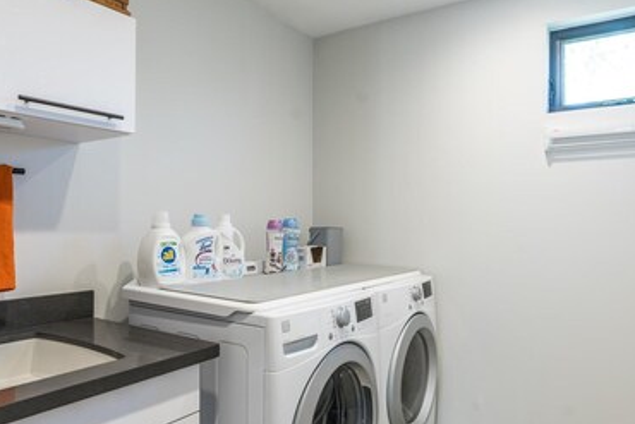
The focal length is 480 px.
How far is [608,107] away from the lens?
7.30 ft

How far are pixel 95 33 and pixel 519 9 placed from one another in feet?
6.45

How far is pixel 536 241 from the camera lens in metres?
2.37

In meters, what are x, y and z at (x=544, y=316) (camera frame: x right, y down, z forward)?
(1.07, 0.50, 2.34)

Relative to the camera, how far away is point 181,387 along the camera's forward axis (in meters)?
1.30

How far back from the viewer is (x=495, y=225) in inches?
96.8

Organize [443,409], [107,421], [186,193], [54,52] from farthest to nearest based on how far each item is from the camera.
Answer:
[443,409] > [186,193] > [54,52] > [107,421]

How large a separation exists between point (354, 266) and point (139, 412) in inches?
63.8

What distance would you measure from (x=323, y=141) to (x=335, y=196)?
35cm

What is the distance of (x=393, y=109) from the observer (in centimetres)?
275

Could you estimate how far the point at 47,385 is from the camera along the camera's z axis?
992 mm

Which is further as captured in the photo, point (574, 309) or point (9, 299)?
point (574, 309)

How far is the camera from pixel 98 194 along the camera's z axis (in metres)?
1.79

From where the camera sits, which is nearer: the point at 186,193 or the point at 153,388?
the point at 153,388

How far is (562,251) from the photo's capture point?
231 cm

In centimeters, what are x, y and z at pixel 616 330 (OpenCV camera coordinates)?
(131, 52, 219)

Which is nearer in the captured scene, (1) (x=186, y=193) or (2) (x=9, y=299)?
(2) (x=9, y=299)

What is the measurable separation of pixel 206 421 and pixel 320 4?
2089 millimetres

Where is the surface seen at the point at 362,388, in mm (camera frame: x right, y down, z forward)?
(168, 673, 1839)

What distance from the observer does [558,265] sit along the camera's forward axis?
2.32m

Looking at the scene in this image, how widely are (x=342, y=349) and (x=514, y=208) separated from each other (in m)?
1.24

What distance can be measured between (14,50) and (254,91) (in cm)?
144

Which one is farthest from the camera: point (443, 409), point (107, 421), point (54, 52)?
point (443, 409)
